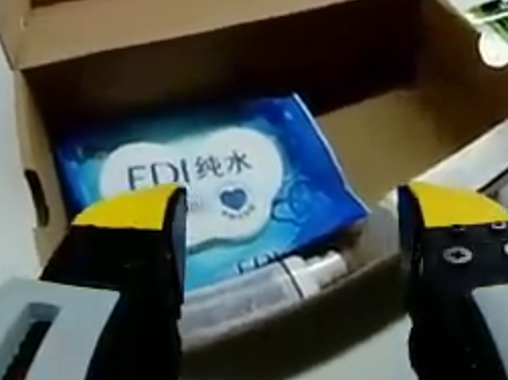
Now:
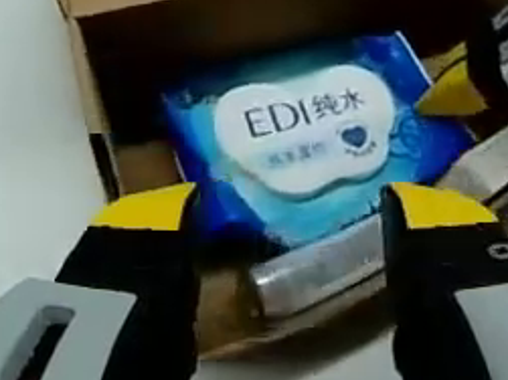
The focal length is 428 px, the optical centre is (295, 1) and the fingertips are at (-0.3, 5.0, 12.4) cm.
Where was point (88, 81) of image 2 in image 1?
[27, 129]
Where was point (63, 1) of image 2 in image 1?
[11, 54]
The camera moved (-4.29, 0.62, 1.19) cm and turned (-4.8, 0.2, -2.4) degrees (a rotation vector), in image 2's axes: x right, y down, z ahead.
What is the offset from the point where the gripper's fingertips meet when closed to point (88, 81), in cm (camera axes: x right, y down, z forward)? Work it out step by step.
Match in image 1: (27, 129)
Lens distortion: too large to triangulate
Depth ≈ 15.8 cm
Right of the camera ≈ -8.5 cm
Down from the camera ≈ 3.3 cm
Offset = (right, down, depth) − fingertips = (-8.5, 3.3, 15.8) − (-0.3, 5.0, 12.4) = (-8.2, -1.7, 3.4) cm
If I closed now, would that point be between the fingertips? no
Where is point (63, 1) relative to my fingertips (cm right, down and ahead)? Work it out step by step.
Match in image 1: (11, 54)
Lens distortion: too large to triangulate
Depth ≈ 18.0 cm
Right of the camera ≈ -10.9 cm
Down from the camera ≈ 0.0 cm
Offset = (right, down, depth) − fingertips = (-10.9, 0.0, 18.0) − (-0.3, 5.0, 12.4) = (-10.6, -5.0, 5.6) cm
If I closed now, would that point be between the fingertips? no
